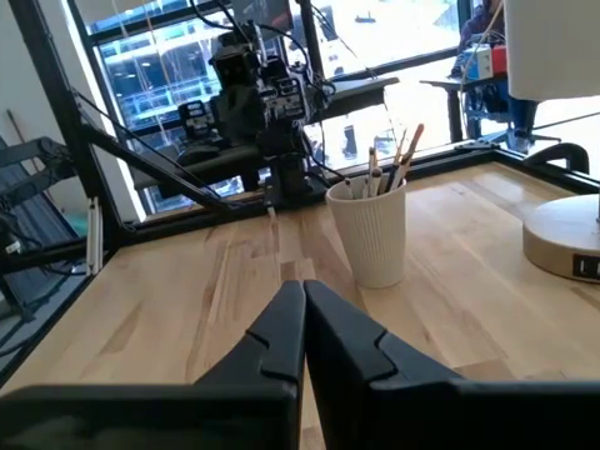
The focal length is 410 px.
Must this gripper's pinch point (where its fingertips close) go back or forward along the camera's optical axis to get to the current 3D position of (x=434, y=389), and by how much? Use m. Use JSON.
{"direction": "back", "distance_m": 0.069}

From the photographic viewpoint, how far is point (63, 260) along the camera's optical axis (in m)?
0.79

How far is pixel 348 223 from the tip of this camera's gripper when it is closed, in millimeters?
315

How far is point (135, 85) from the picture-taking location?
357.4 cm

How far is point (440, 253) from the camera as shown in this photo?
0.49 m

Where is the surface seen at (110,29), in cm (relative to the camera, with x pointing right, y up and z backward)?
(-170.2, 175.8, -347.5)

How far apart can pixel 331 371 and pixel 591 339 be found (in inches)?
13.26

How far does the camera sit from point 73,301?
575 millimetres

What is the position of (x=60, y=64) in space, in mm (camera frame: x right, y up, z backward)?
(-405, 272, -648)

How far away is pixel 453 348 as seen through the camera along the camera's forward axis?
1.130 ft

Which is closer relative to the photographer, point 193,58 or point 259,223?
point 259,223

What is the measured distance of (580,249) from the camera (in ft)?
1.25

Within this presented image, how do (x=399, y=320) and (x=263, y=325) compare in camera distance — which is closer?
(x=263, y=325)

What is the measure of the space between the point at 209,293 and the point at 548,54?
16.86 inches

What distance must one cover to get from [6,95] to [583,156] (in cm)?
389.8

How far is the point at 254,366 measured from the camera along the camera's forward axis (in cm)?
6.0

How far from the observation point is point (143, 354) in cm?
42.1

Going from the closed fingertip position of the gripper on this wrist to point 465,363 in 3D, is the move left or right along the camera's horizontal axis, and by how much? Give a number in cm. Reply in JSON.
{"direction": "right", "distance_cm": 12.7}

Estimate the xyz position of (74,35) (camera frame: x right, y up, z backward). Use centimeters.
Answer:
(-193.7, 162.7, -329.5)

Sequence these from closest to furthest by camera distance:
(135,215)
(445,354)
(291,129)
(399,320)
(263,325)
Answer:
(263,325) < (445,354) < (399,320) < (291,129) < (135,215)

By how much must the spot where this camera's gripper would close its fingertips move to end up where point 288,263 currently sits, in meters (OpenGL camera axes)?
(-0.019, -0.033, -0.441)

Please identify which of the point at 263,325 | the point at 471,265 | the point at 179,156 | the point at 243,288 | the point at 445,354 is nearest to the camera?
the point at 263,325

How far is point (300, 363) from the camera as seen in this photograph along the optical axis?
0.06m

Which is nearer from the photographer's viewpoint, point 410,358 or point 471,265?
point 410,358

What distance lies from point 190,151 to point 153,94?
2.94 m

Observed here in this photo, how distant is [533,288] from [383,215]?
0.15 metres

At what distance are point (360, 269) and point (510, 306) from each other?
14.6 cm
